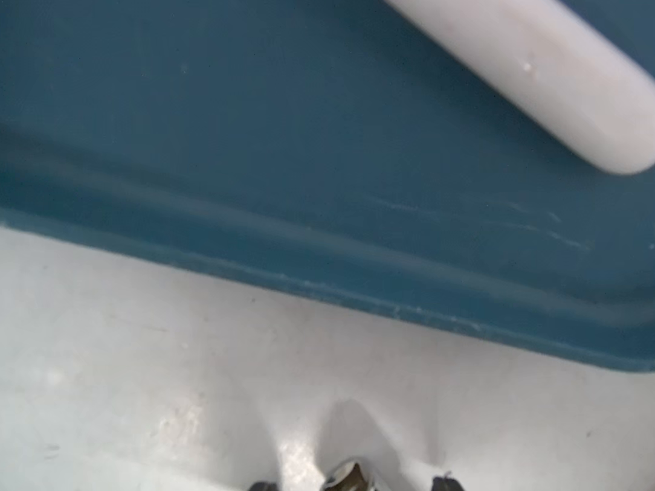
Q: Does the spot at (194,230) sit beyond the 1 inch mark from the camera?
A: Yep
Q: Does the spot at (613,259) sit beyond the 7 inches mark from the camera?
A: Nope
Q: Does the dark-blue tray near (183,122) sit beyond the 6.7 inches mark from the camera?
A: Nope
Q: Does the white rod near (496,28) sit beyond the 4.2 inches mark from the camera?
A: Nope
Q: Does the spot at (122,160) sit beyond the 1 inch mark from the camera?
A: Yep
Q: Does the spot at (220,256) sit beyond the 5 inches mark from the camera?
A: Nope
